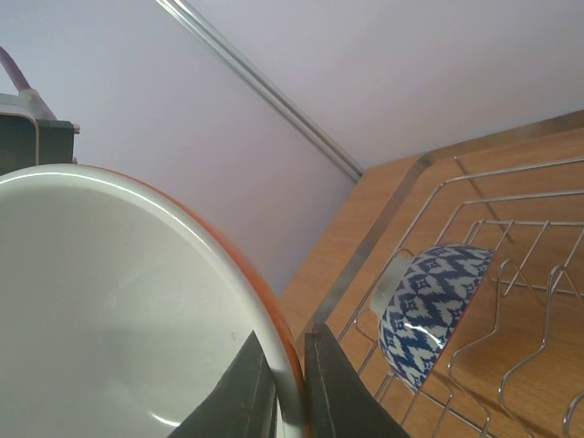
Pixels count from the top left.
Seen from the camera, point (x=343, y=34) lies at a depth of 496 millimeters.
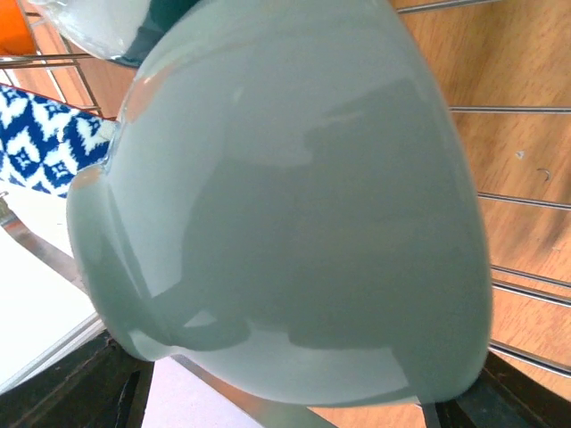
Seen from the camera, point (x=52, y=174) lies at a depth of 164 millimeters.
